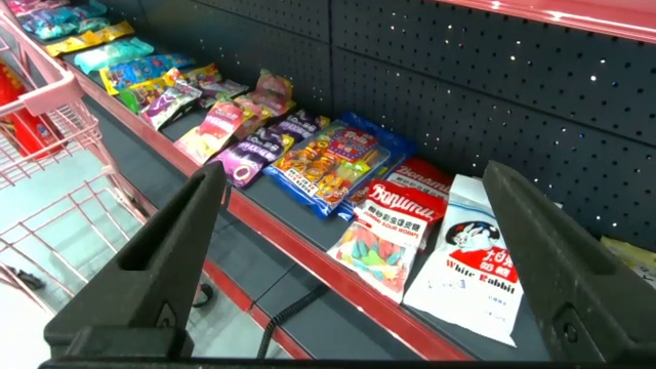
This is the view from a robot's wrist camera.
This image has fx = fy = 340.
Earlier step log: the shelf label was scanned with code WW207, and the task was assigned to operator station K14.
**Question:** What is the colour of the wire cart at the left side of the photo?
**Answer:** Light pink

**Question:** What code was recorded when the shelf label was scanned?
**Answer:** The code recorded for the shelf label was WW207.

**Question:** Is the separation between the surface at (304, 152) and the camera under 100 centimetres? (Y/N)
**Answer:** Y

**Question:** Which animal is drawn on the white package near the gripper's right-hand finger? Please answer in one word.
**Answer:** Rabbit

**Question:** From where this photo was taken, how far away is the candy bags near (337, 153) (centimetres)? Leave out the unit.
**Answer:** 63.4

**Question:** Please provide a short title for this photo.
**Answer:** Robot gripper facing a shop shelf

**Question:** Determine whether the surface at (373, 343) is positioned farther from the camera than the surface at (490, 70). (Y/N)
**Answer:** Y

